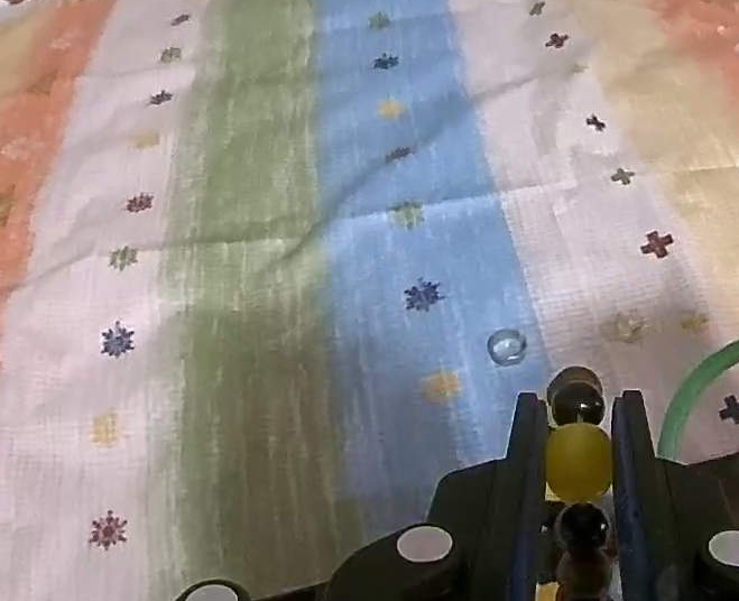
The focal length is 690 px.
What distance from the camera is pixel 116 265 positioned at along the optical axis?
0.432 metres

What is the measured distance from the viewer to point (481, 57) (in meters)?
0.522

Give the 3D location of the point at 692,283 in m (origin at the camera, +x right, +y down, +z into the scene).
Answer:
(0.186, -0.009, 0.368)

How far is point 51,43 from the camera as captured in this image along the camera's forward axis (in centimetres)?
61.9

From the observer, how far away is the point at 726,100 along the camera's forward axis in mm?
462

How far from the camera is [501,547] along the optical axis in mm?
81

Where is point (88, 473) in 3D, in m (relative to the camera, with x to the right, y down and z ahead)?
(-0.158, 0.093, 0.347)

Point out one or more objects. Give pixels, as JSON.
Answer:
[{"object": "small clear ring", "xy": [502, 345]}]

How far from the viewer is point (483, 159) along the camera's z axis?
17.63 inches

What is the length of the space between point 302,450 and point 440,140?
0.771ft

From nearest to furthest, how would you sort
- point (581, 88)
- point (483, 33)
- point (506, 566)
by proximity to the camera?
1. point (506, 566)
2. point (581, 88)
3. point (483, 33)

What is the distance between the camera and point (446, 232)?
0.417m

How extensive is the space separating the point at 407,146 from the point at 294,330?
6.27 inches

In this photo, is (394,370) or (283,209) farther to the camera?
(283,209)

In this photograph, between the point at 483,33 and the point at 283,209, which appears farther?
the point at 483,33

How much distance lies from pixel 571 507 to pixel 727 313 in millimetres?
294

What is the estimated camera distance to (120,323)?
0.406m

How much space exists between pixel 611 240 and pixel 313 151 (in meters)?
0.214
